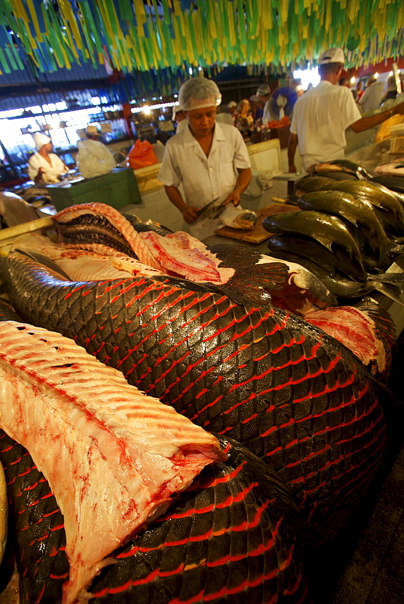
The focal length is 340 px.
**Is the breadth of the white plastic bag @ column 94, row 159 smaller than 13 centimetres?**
no

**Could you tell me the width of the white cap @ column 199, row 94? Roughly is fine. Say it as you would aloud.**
twenty-four centimetres

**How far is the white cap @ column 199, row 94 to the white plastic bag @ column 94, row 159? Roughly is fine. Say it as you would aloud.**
eighty-three centimetres

